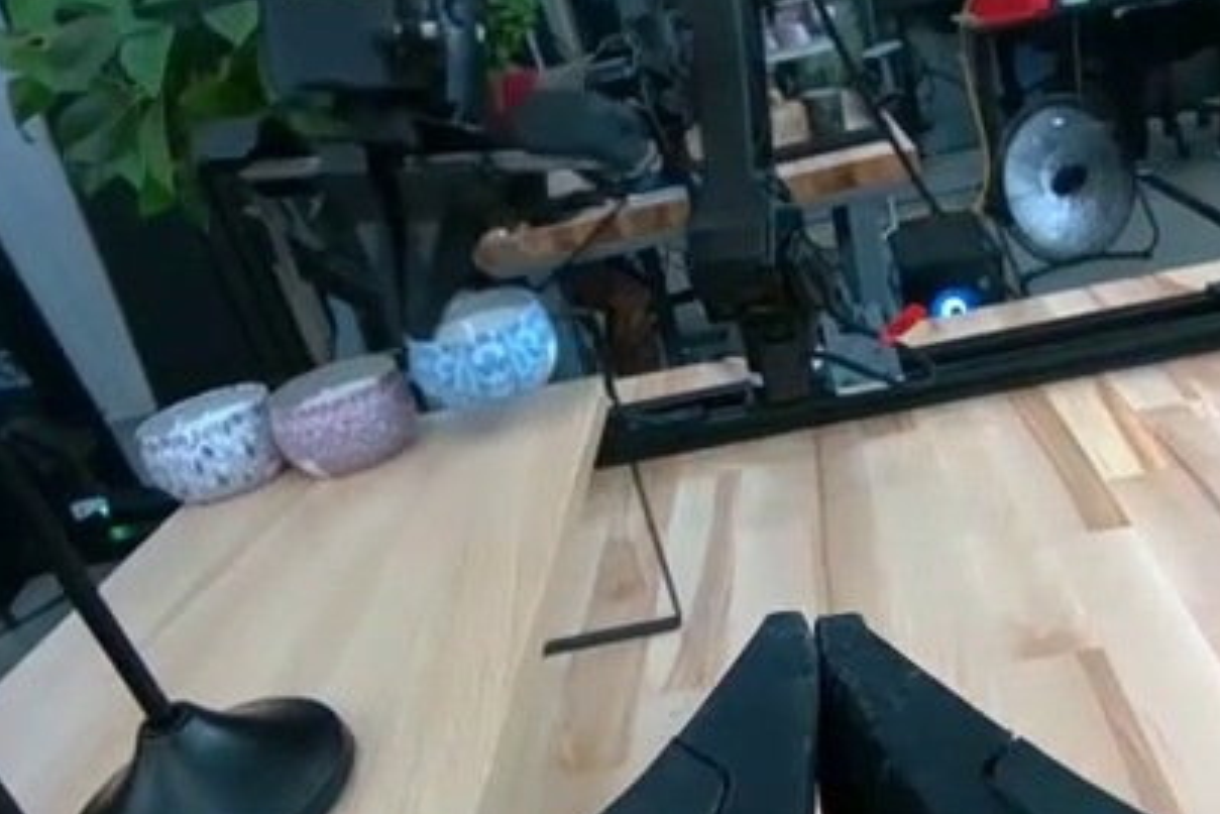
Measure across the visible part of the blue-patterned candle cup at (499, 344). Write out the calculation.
Physical span: about 7.1 cm
Edges: (410, 360), (556, 334)
Apparent span = sqrt((556 - 410)^2 + (360 - 334)^2) = 148 px
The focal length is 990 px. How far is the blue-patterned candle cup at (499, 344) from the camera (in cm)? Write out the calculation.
Distance = focal length * physical span / apparent span = 990 * 7.1 / 148 = 47.5 cm
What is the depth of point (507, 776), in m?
0.25
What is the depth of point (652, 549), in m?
0.62
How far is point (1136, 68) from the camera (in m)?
3.85
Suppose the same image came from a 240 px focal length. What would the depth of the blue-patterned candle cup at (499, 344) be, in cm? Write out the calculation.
Distance = focal length * physical span / apparent span = 240 * 7.1 / 148 = 11.5 cm
